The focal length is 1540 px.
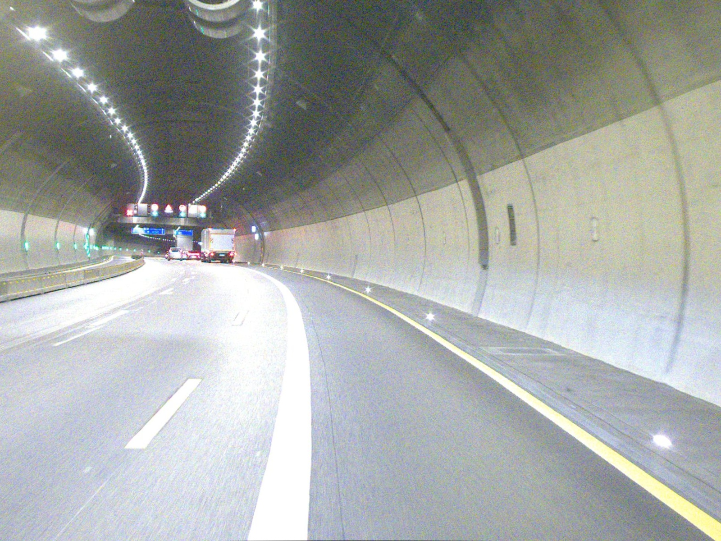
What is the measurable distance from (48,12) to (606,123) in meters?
26.5

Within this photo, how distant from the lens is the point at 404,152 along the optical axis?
46.6m

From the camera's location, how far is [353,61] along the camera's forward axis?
132 ft

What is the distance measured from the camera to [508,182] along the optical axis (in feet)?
101

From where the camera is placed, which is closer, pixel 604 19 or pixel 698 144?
pixel 698 144

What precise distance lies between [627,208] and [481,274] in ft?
53.2

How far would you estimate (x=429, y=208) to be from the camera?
4780cm

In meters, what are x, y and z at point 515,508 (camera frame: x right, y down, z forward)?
(0.90, 1.37, 8.95)

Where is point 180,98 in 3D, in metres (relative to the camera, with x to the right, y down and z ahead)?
(-8.36, -7.90, 71.61)

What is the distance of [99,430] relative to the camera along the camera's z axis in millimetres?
12409

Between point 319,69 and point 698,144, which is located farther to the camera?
point 319,69

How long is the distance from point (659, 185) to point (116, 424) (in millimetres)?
7991

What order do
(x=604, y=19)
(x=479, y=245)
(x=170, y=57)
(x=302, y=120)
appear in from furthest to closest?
(x=302, y=120), (x=170, y=57), (x=479, y=245), (x=604, y=19)

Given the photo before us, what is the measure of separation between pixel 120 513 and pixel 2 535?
0.83m

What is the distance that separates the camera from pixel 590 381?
16267 millimetres

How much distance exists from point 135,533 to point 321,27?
101ft

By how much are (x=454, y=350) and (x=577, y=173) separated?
138 inches

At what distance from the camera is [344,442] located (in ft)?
38.5

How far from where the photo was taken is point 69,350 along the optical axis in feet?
71.2

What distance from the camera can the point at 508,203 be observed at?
31405 mm

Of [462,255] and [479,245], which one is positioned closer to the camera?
[479,245]

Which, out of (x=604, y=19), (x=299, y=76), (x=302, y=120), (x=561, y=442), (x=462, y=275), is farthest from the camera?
(x=302, y=120)

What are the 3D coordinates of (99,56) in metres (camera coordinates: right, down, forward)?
(-8.93, -7.29, 52.85)
